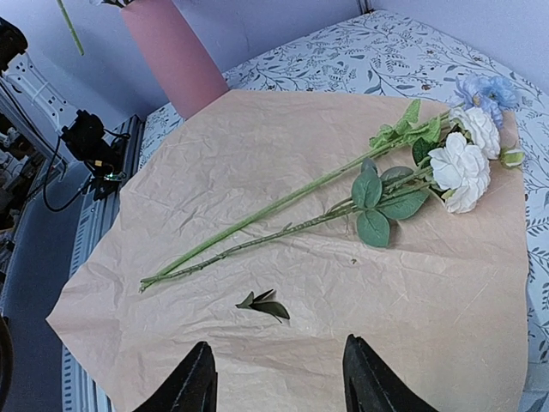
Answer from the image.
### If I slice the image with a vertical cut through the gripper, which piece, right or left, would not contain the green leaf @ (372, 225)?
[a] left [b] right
[a]

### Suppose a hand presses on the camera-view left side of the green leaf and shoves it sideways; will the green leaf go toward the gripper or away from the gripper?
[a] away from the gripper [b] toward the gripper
[a]

